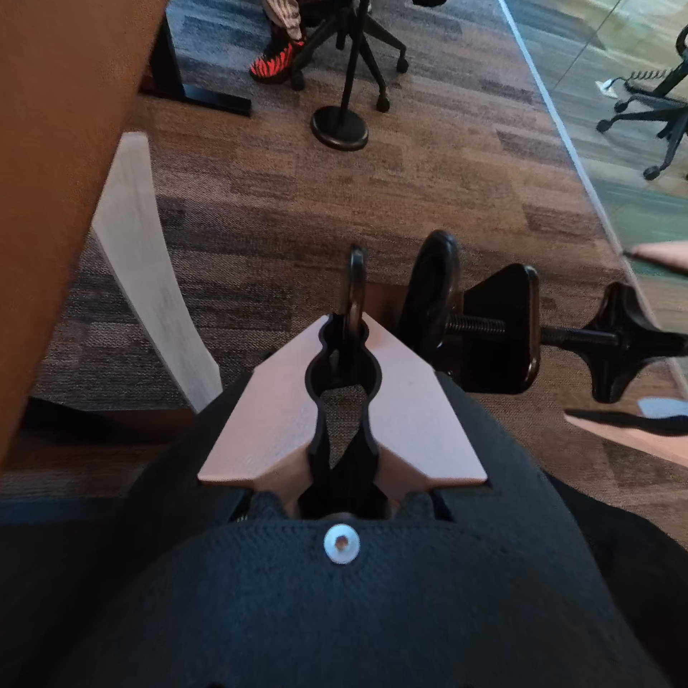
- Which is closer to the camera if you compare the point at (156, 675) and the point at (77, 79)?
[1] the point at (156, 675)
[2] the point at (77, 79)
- 1
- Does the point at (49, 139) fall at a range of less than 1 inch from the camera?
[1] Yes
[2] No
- 2
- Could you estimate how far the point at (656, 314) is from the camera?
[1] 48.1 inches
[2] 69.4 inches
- 1
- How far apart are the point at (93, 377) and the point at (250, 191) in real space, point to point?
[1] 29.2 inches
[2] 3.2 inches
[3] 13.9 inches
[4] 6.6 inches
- 1
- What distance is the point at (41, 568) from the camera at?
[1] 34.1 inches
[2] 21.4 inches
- 2
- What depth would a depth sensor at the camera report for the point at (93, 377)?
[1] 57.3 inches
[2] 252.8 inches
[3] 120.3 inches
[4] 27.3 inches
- 4
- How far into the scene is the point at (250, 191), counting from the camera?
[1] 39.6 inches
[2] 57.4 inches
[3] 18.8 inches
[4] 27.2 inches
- 1
